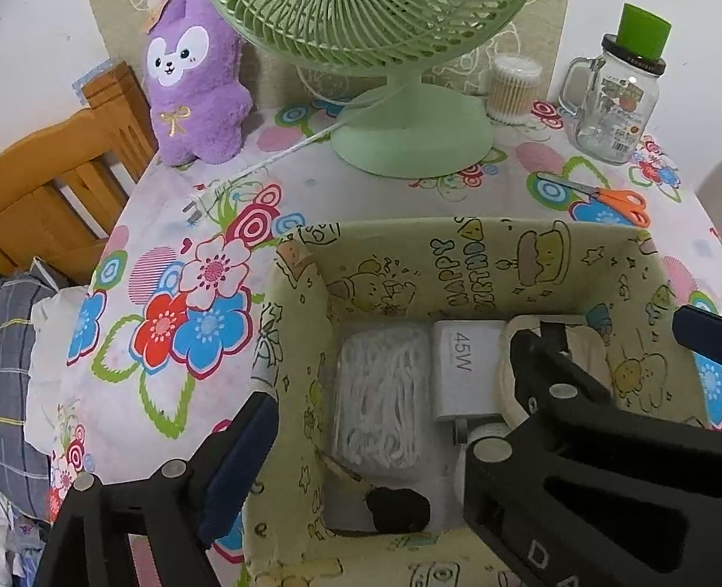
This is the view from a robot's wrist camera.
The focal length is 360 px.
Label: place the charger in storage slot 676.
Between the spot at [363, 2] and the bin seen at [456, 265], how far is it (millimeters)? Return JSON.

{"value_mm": 163}

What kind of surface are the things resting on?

They are on a table covered with a white cloth that has a colourful flower pattern.

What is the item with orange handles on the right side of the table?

It is a pair of scissors.

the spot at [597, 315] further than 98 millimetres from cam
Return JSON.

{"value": true}

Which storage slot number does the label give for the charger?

Slot 676

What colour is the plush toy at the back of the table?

The plush toy is purple with a white face.

